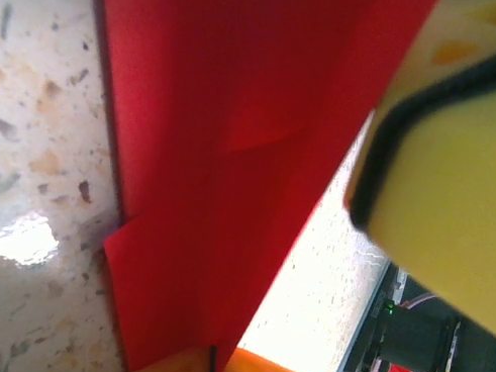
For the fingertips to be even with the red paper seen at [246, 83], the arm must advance 1.0 centimeters.
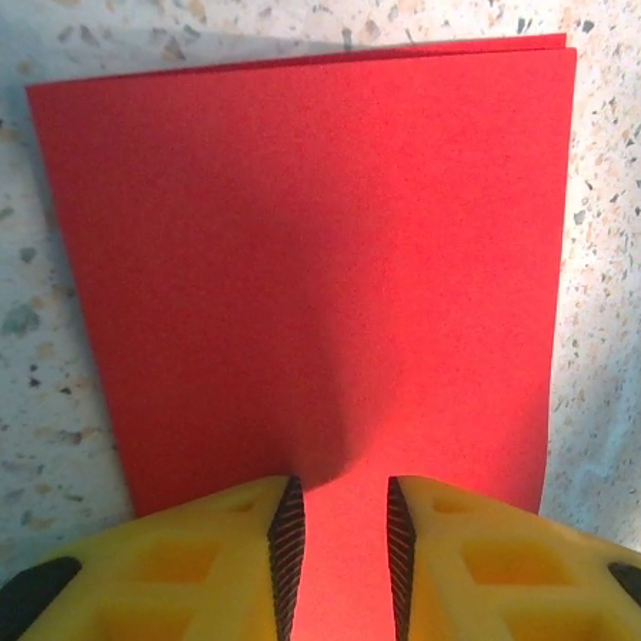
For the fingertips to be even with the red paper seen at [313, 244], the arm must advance 0.8 centimeters.
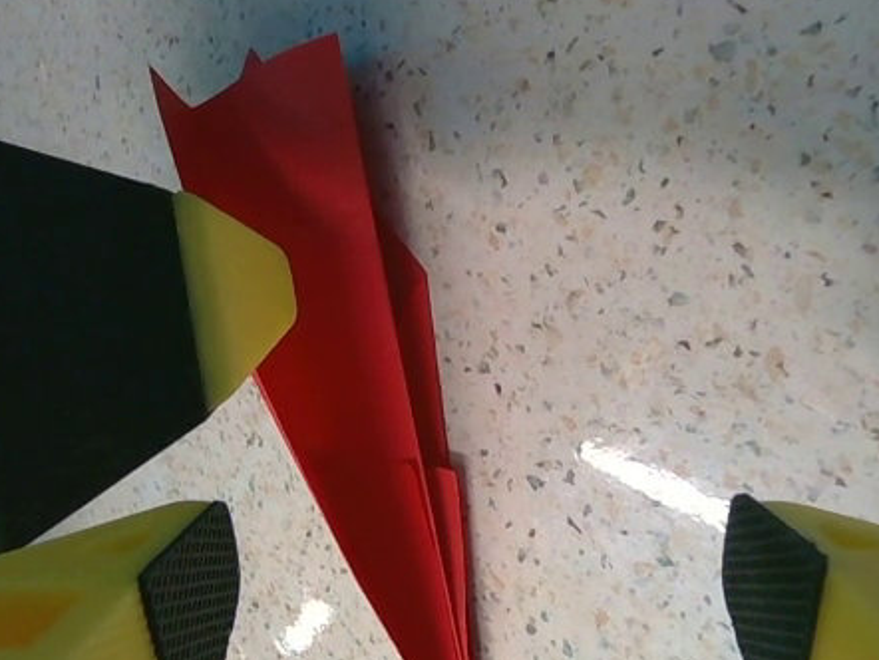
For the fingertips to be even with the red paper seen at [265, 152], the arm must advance 12.7 centimeters.
